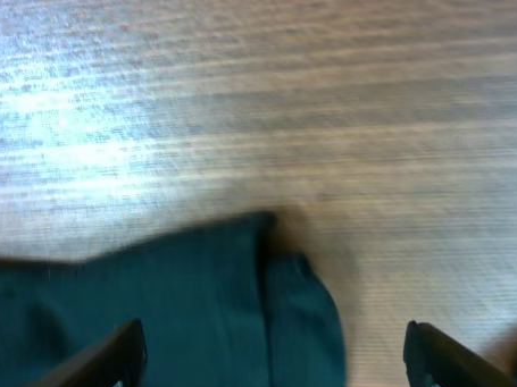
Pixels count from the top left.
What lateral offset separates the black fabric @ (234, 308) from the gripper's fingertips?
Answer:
left: 18 millimetres
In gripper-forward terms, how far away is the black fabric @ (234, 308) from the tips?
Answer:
38 millimetres
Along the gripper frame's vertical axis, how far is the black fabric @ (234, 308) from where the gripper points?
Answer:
down: 23 millimetres
